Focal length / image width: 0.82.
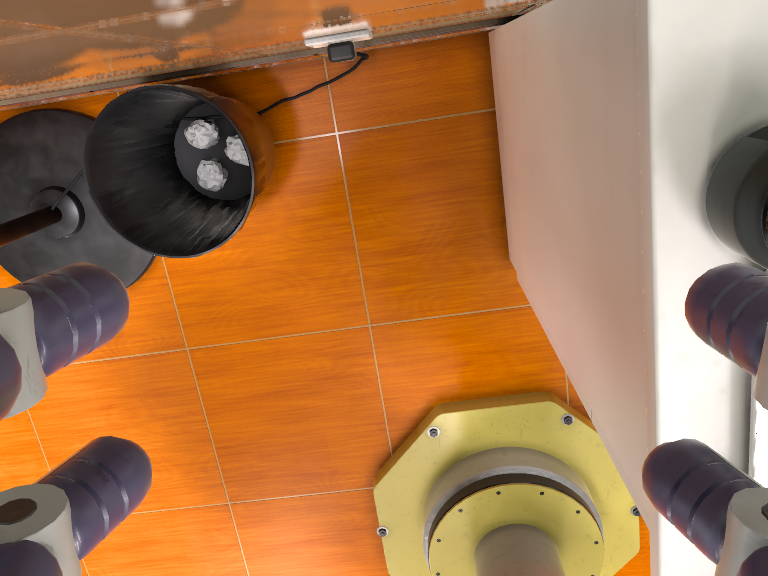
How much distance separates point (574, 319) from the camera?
2.345ft

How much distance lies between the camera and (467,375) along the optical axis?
4.369 feet

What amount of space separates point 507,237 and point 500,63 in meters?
0.34

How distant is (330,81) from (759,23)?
88.1 centimetres

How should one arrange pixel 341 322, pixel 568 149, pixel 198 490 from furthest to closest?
pixel 198 490 → pixel 341 322 → pixel 568 149

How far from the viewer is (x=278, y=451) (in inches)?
55.41

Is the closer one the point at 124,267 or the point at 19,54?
the point at 19,54

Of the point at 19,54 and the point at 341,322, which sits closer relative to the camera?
the point at 19,54

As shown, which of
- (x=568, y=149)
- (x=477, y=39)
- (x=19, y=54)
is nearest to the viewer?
(x=19, y=54)

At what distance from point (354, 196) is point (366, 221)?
5.4 centimetres

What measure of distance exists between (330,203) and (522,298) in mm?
424

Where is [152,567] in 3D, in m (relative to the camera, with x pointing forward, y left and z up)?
(1.523, 0.553, -0.668)

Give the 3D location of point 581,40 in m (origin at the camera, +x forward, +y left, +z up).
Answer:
(0.537, -0.167, 0.209)

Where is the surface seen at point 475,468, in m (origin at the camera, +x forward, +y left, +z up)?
(1.289, -0.185, -0.365)

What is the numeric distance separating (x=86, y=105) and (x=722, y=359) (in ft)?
3.79

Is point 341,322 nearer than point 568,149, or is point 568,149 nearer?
point 568,149

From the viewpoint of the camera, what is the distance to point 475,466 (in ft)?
4.25

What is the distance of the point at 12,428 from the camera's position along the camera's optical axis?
55.65 inches

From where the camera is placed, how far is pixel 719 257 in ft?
1.30

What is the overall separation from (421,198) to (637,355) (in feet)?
2.50

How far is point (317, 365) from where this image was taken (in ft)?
4.39

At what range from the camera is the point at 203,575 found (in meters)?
1.53

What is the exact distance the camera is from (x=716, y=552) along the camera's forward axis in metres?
0.18
